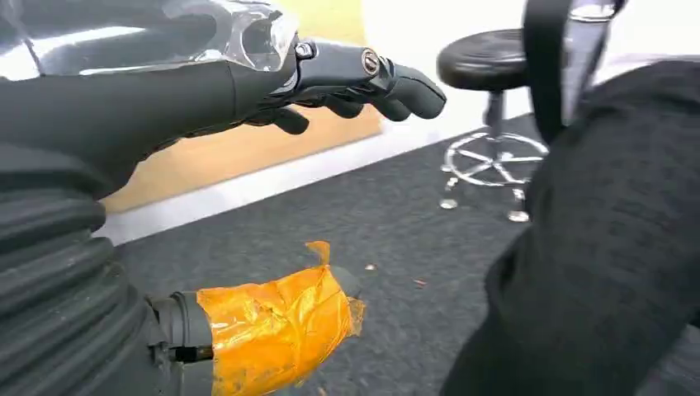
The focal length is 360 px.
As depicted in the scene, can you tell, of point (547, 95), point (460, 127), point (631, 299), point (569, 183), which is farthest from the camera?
point (460, 127)

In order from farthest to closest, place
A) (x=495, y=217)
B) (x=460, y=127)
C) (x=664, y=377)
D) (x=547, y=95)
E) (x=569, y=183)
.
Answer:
1. (x=460, y=127)
2. (x=495, y=217)
3. (x=664, y=377)
4. (x=547, y=95)
5. (x=569, y=183)

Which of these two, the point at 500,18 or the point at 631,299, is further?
the point at 500,18

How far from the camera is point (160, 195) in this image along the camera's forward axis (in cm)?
151.5

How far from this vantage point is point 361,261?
3.620 feet

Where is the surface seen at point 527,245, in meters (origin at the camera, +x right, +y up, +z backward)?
(0.134, -0.034, -0.269)

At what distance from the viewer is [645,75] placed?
0.330 metres

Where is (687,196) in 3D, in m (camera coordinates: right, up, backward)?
(0.229, 0.002, -0.241)

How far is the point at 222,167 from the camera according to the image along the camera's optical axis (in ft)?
4.905

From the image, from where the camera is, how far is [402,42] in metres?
1.338

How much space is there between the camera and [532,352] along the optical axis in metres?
0.210

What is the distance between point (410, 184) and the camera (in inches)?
53.53

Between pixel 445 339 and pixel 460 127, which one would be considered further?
pixel 460 127

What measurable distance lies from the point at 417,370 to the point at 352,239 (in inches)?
19.47

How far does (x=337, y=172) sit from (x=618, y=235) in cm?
138.6

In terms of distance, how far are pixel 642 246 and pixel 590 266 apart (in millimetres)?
36

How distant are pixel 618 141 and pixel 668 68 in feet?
0.347

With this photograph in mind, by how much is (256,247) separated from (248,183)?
36.5 cm

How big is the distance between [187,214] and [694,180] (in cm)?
164.9

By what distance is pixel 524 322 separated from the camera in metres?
0.219

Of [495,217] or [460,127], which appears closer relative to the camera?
[495,217]

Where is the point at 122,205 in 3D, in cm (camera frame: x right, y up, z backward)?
(-95.9, -2.1, -150.7)

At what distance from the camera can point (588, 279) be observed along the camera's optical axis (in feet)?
0.702
